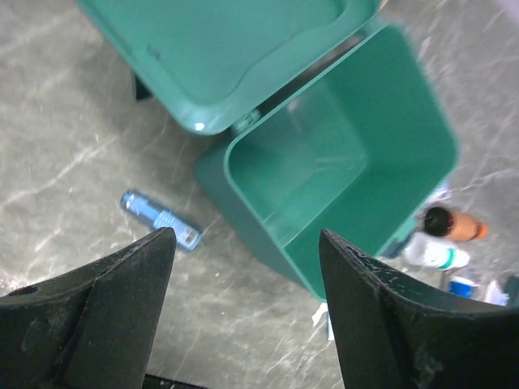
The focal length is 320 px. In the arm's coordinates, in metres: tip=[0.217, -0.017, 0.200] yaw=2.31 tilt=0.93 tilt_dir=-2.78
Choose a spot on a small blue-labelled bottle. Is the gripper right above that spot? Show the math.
Small blue-labelled bottle: pixel (152, 214)
Spot straight below the gripper: (179, 210)
Gap right in the image ≈ -0.028 m
Gap up in the image ≈ -0.002 m
Image right, in the arm's axes = (cos(yaw), sin(yaw)) = (cos(2.31), sin(2.31)) = (-0.674, 0.739)
Image up, in the arm's axes = (-sin(yaw), cos(yaw)) = (-0.739, -0.674)
Move = gap right · image right + gap up · image up = -0.028 · (-0.674, 0.739) + (-0.002) · (-0.739, -0.674) = (0.020, -0.019) m
Goal = tip + move = (0.217, -0.017) + (0.020, -0.019) = (0.237, -0.036) m
Distance to move = √(0.020² + (-0.019)²) = 0.028 m
Lined up (within 0.02 m)? 0.028 ≥ 0.02, so no
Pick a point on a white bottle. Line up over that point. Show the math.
White bottle: pixel (426, 250)
Spot straight below the gripper: (179, 210)
Gap right in the image ≈ 0.317 m
Gap up in the image ≈ -0.063 m
Image right, in the arm's axes = (cos(yaw), sin(yaw)) = (cos(2.31), sin(2.31)) = (-0.674, 0.739)
Image up, in the arm's axes = (-sin(yaw), cos(yaw)) = (-0.739, -0.674)
Move = gap right · image right + gap up · image up = 0.317 · (-0.674, 0.739) + (-0.063) · (-0.739, -0.674) = (-0.167, 0.277) m
Goal = tip + move = (0.217, -0.017) + (-0.167, 0.277) = (0.050, 0.260) m
Distance to move = √((-0.167)² + 0.277²) = 0.323 m
Lined up before the move (within 0.02 m)? 0.323 ≥ 0.02, so no
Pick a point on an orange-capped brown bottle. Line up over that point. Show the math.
Orange-capped brown bottle: pixel (452, 224)
Spot straight below the gripper: (179, 210)
Gap right in the image ≈ 0.366 m
Gap up in the image ≈ -0.031 m
Image right, in the arm's axes = (cos(yaw), sin(yaw)) = (cos(2.31), sin(2.31)) = (-0.674, 0.739)
Image up, in the arm's axes = (-sin(yaw), cos(yaw)) = (-0.739, -0.674)
Move = gap right · image right + gap up · image up = 0.366 · (-0.674, 0.739) + (-0.031) · (-0.739, -0.674) = (-0.224, 0.291) m
Goal = tip + move = (0.217, -0.017) + (-0.224, 0.291) = (-0.007, 0.274) m
Distance to move = √((-0.224)² + 0.291²) = 0.367 m
Lined up before the move (within 0.02 m)? 0.367 ≥ 0.02, so no
